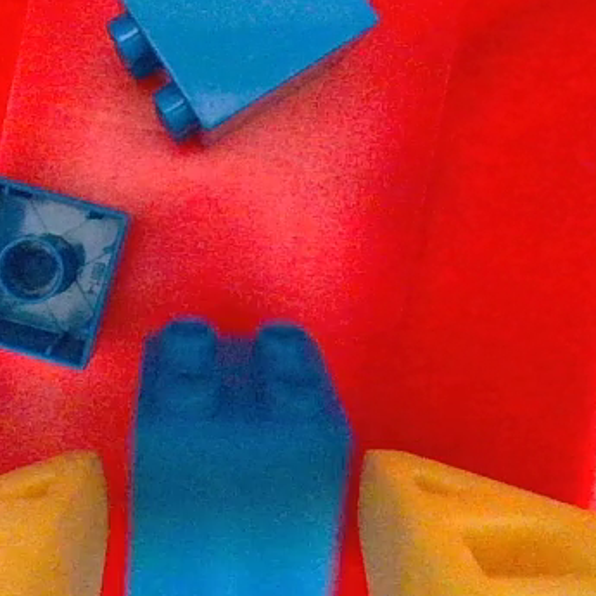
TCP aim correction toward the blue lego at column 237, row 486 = Right: 0.000 m; up: 0.004 m
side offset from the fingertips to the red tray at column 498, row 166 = Right: 0.048 m
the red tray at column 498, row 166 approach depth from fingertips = 0.047 m
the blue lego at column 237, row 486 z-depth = 0.088 m
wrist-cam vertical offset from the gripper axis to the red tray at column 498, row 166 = Up: 0.030 m
